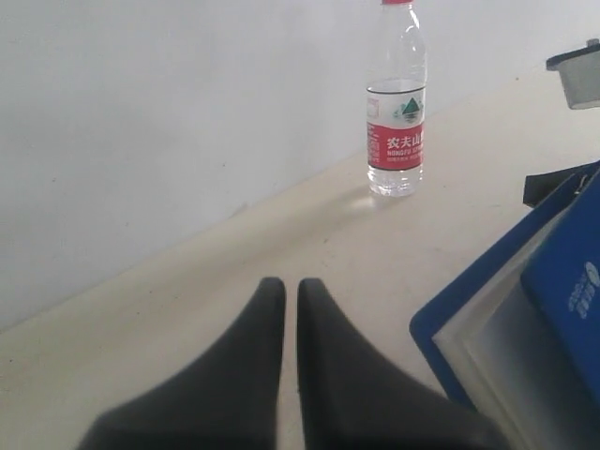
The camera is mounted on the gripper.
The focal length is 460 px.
What's the depth to the spot at 47,181? [cm]
=> 37.9 centimetres.
How far into the scene is the spot at 94,103, counting from the camera? [cm]
=> 38.7 centimetres.
i need the depth for the spot at 85,315
[cm]
=> 41.3 centimetres.
distance from camera to the spot at 397,201? [cm]
=> 52.6 centimetres.
How far is the spot at 352,366 from the spot at 172,103? [cm]
=> 40.5 centimetres.
